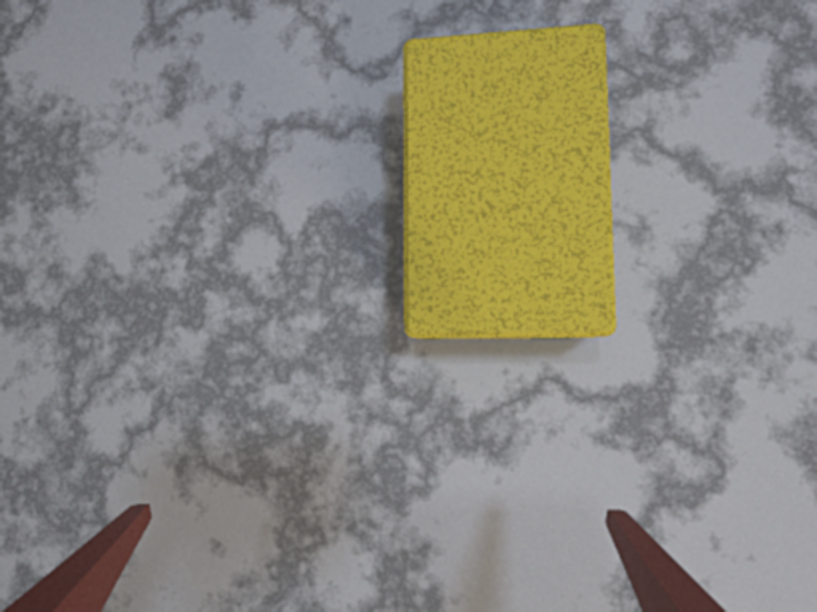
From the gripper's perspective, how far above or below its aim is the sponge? 6.9 centimeters up
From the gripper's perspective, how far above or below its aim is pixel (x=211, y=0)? 14.4 centimeters up
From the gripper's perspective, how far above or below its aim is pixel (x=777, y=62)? 11.2 centimeters up
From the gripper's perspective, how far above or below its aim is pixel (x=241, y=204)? 5.7 centimeters up
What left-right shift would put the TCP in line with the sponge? 4.1 centimeters right
